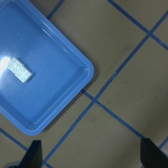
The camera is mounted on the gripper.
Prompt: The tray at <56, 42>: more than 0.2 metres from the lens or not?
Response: Yes

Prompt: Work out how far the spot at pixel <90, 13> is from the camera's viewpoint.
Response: Approximately 0.45 metres

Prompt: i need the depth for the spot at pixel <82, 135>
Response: Approximately 0.47 metres

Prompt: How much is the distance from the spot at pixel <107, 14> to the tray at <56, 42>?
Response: Approximately 0.16 metres

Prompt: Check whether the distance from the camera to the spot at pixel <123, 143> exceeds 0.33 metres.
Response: Yes

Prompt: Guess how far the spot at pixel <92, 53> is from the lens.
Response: Approximately 0.45 metres

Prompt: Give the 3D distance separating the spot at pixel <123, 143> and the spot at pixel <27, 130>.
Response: Approximately 0.27 metres

